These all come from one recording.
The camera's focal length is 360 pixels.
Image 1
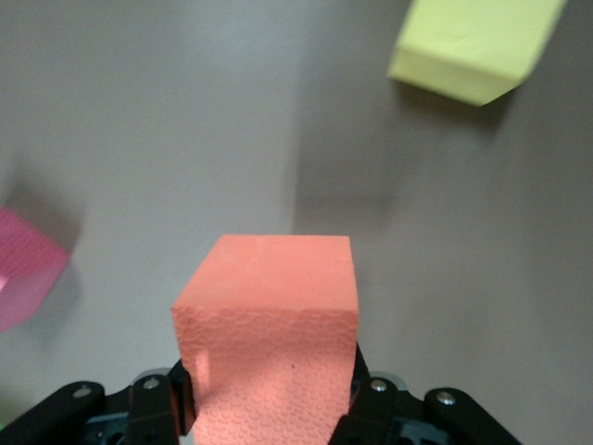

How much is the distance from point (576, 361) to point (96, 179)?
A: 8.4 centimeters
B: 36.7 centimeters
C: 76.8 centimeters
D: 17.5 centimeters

B: 36.7 centimeters

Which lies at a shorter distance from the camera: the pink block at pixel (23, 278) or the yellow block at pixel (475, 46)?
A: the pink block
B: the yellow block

B: the yellow block

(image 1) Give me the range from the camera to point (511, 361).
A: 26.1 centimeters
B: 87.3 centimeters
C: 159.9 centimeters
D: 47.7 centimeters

A: 26.1 centimeters

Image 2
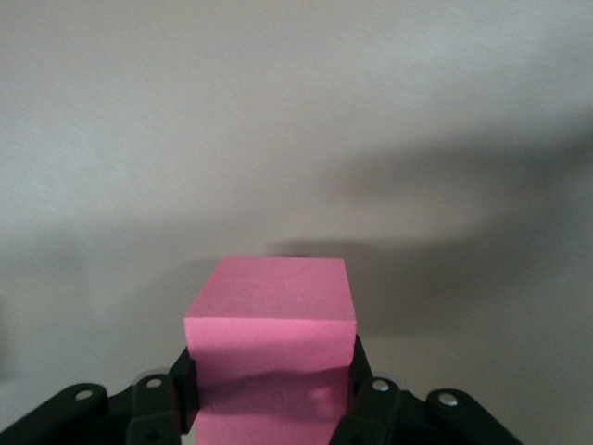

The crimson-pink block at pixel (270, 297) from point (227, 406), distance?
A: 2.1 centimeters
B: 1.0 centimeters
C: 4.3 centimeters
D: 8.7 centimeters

C: 4.3 centimeters

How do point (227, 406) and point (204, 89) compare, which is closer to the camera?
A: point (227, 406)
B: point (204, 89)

A: point (227, 406)

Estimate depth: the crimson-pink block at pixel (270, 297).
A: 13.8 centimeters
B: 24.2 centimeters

A: 13.8 centimeters

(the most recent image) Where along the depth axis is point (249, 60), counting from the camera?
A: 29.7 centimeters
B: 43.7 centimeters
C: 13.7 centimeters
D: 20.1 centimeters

D: 20.1 centimeters

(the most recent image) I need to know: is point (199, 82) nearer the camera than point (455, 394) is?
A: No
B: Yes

A: No

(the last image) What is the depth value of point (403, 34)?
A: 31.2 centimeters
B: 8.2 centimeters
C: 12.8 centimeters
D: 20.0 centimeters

D: 20.0 centimeters

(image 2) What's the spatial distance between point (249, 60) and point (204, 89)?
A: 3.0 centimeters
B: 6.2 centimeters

A: 3.0 centimeters

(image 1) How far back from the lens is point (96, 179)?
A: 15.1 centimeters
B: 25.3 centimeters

B: 25.3 centimeters

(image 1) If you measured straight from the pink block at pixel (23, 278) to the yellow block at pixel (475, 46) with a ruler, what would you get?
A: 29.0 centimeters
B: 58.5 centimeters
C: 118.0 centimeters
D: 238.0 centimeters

A: 29.0 centimeters

